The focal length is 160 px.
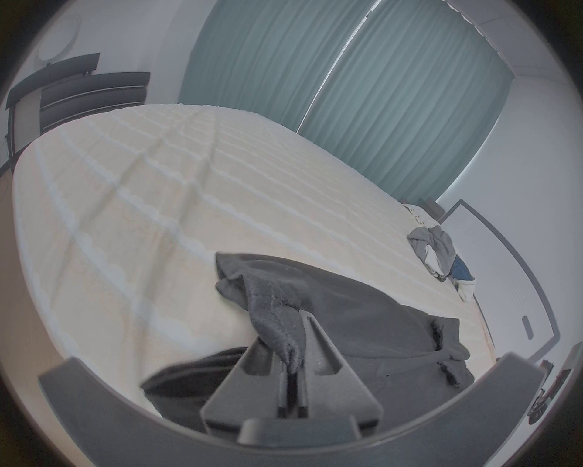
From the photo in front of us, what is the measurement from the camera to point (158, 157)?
0.652ft

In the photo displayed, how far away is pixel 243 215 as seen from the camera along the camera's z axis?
0.692 ft

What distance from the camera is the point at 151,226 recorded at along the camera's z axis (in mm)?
132

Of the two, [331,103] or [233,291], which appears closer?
[233,291]

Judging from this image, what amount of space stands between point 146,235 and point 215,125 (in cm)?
47.2

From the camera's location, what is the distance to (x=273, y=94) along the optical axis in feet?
3.974

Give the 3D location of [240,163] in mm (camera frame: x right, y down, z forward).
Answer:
(-103, -148, 307)

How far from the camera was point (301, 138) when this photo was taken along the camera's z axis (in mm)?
1041

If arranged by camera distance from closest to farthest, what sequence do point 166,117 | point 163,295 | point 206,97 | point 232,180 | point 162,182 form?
point 163,295 → point 162,182 → point 232,180 → point 166,117 → point 206,97

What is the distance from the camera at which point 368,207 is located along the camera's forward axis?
21.40 inches

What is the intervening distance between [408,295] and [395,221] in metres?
0.465

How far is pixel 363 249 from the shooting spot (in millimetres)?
302

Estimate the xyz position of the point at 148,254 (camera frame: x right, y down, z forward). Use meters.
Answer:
(-0.130, 0.019, 0.115)

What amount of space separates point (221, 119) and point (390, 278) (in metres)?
0.761

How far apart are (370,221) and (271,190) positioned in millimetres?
316

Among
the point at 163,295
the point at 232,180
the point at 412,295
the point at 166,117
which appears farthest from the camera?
the point at 166,117

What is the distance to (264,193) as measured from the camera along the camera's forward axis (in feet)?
0.893

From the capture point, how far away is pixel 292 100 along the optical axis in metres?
1.222

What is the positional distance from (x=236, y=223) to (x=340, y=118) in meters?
1.572

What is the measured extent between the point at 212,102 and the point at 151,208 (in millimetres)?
2005

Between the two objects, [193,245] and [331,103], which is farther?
[331,103]

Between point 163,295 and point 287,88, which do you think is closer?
point 163,295

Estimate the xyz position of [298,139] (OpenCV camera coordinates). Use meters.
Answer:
(0.055, -0.615, 0.931)
